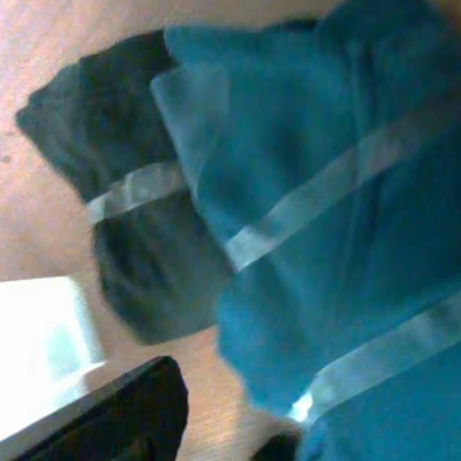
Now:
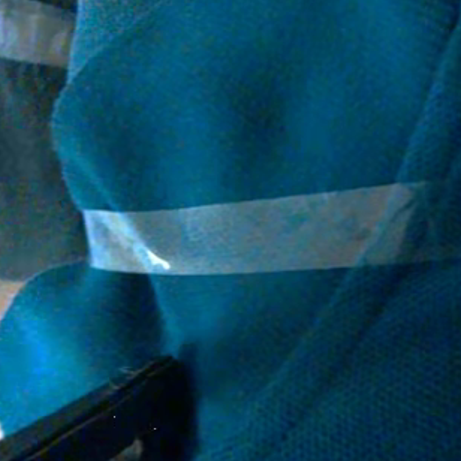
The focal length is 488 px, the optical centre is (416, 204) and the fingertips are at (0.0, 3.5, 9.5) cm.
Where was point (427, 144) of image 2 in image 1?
[363, 118]
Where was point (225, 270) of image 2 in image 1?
[301, 225]
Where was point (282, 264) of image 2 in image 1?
[325, 206]
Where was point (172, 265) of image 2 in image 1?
[277, 240]
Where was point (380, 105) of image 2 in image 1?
[336, 113]
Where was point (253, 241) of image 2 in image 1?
[308, 205]
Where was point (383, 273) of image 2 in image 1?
[372, 183]
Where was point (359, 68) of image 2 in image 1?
[322, 102]
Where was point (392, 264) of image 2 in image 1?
[374, 176]
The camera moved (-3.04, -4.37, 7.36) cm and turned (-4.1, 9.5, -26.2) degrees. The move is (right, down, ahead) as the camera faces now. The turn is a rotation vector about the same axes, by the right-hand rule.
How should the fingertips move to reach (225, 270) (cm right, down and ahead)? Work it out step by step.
Match in image 1: (301, 225)
Lens distortion: small
Without the rotation = (301, 225) rotated by (4.1, -9.5, 26.2) degrees = (224, 116)
Shift in y = 116 - 270 = -154 px
Pixels from centre = 116 - 204 = -88 px
Depth = (focal length * move down - pixels from centre * move ahead) / shift = (488 * (-4.37) - (-88) * 7.36) / (-154) = (-2132.56 - (-647.68)) / (-154) = -1484.88 / (-154) = 9.6 cm
Right of the camera = (x - centre x) * depth / focal length = (225 - 416) * 9.6 / 488 = -3.8 cm
Down from the camera = (y - centre y) * depth / focal length = (270 - 204) * 9.6 / 488 = 1.3 cm
From the fingertips = (right, down, depth) - fingertips = (-3.8, 1.3, 9.6) - (0.0, 3.5, 9.5) = (-3.8, -2.2, 0.1) cm
Between the fingers? no
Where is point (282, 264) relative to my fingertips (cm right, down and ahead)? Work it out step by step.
Match in image 1: (325, 206)
Lens distortion: small
Without the rotation = (325, 206) rotated by (4.1, -9.5, 26.2) degrees = (257, 110)
Shift in y = 110 - 264 = -154 px
Pixels from centre = 110 - 204 = -94 px
Depth = (focal length * move down - pixels from centre * move ahead) / shift = (488 * (-4.37) - (-94) * 7.36) / (-154) = (-2132.56 - (-691.84)) / (-154) = -1440.72 / (-154) = 9.4 cm
Right of the camera = (x - centre x) * depth / focal length = (282 - 416) * 9.4 / 488 = -2.6 cm
Down from the camera = (y - centre y) * depth / focal length = (264 - 204) * 9.4 / 488 = 1.2 cm
From the fingertips = (right, down, depth) - fingertips = (-2.6, 1.2, 9.4) - (0.0, 3.5, 9.5) = (-2.6, -2.3, -0.1) cm
Between the fingers? no
